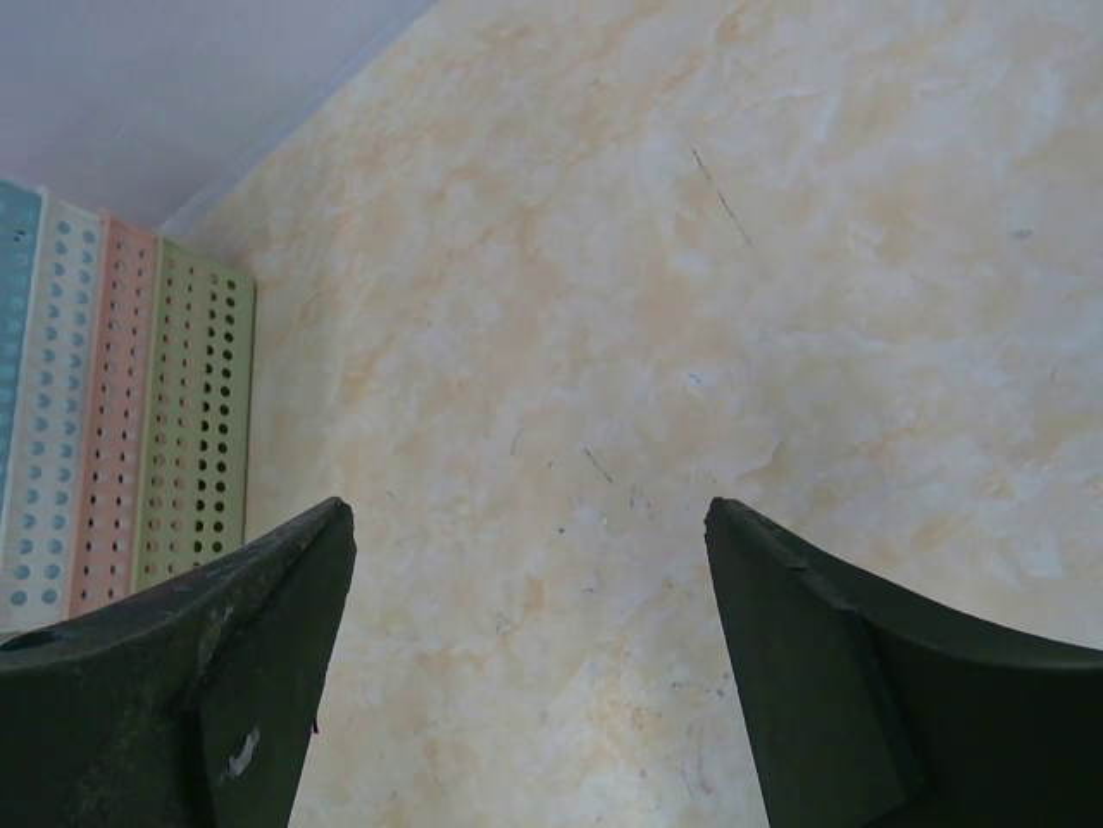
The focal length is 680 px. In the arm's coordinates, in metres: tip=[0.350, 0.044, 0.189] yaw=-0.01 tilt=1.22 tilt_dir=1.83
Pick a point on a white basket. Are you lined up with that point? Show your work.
White basket: pixel (43, 466)
Going straight down, the gripper lands at: (778, 555)
Offset right in the image ≈ -0.394 m
Offset up in the image ≈ 0.056 m
Image right, in the arm's axes = (cos(yaw), sin(yaw)) = (cos(-0.01), sin(-0.01)) = (1.000, -0.010)
Image up, in the arm's axes = (-sin(yaw), cos(yaw)) = (0.010, 1.000)
Move = offset right * image right + offset up * image up = -0.394 * (1.000, -0.010) + 0.056 * (0.010, 1.000) = (-0.393, 0.060) m
Target = tip + move = (0.350, 0.044) + (-0.393, 0.060) = (-0.043, 0.104) m
Distance to move = sqrt((-0.393)^2 + 0.060^2) = 0.398 m
Lined up (within 0.02 m)? 0.398 >= 0.02, so no
